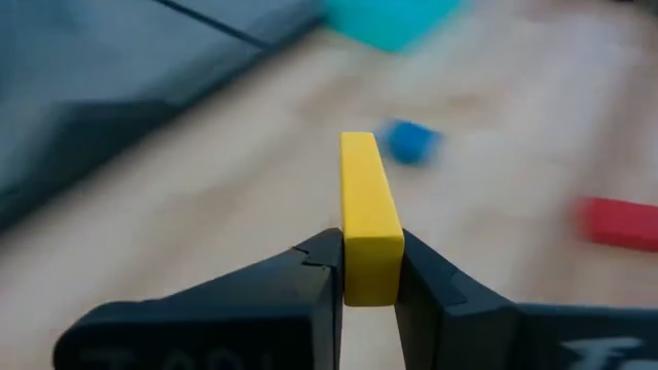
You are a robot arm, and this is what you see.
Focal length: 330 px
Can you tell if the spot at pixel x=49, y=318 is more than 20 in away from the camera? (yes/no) no
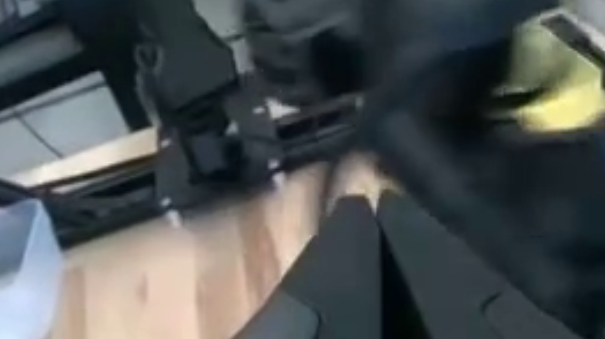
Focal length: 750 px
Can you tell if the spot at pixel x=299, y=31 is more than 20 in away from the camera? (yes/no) no
